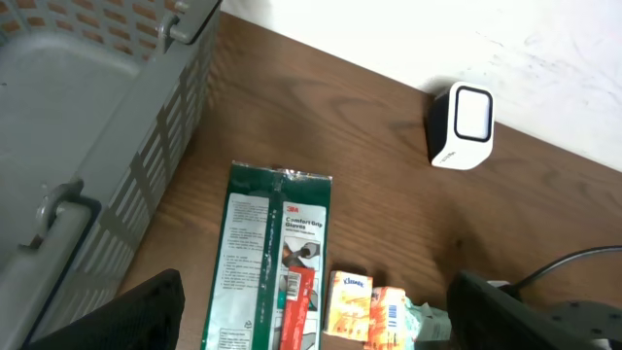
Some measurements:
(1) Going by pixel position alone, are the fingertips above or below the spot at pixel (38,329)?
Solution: above
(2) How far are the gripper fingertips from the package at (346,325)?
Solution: 31.3 centimeters
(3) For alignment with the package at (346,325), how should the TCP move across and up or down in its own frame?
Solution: right 3.9 centimeters, down 25.0 centimeters
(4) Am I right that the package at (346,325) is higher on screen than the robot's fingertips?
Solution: no
